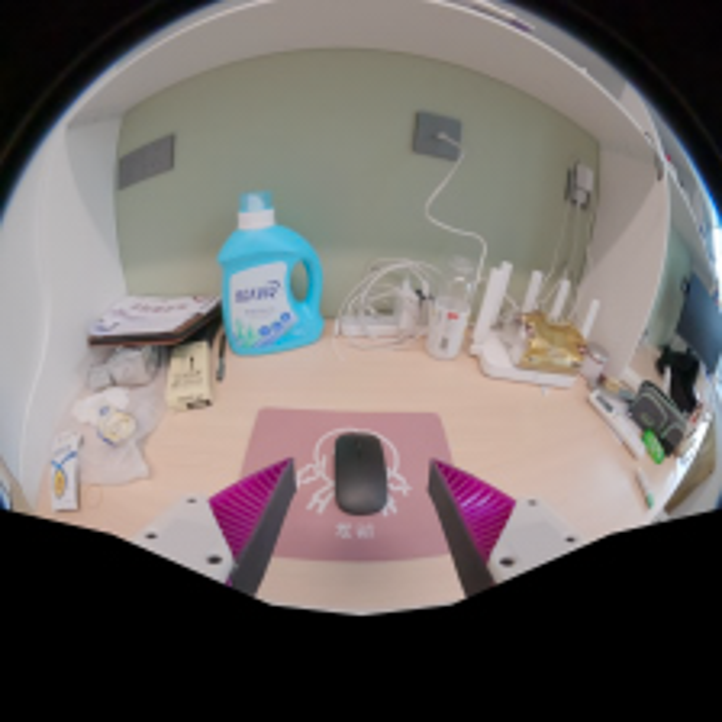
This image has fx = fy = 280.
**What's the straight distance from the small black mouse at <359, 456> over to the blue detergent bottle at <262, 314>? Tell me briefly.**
Around 0.277 metres, point to point.

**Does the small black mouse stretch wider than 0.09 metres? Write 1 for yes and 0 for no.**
0

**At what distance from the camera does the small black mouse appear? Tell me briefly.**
The camera is 0.310 metres from the small black mouse.

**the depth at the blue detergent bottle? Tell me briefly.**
Approximately 0.441 metres.

